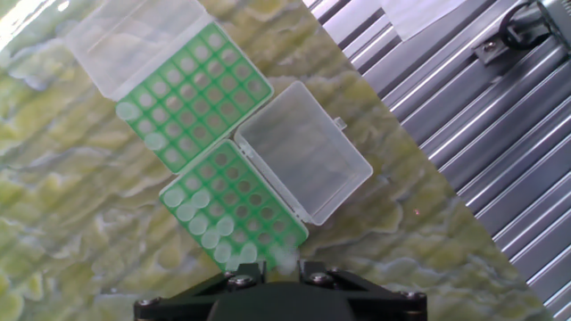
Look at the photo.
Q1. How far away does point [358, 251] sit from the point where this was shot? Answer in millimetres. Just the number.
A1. 529

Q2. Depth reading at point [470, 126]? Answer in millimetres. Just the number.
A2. 528

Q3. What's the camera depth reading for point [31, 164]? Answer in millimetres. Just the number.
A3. 502

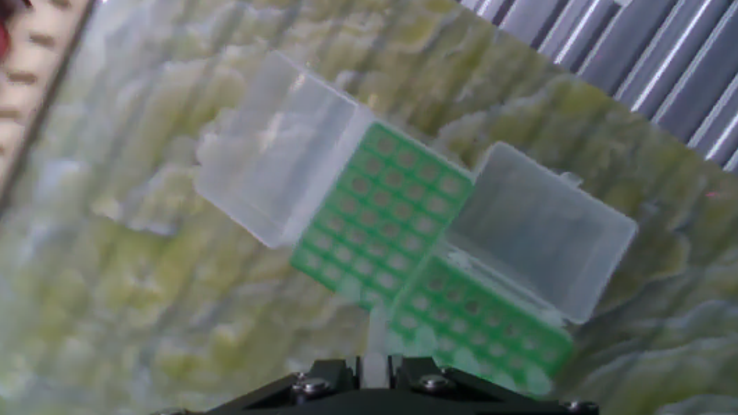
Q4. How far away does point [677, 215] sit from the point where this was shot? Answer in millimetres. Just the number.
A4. 564

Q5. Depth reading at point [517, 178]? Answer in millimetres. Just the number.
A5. 560

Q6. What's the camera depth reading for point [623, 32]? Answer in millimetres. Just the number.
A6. 532

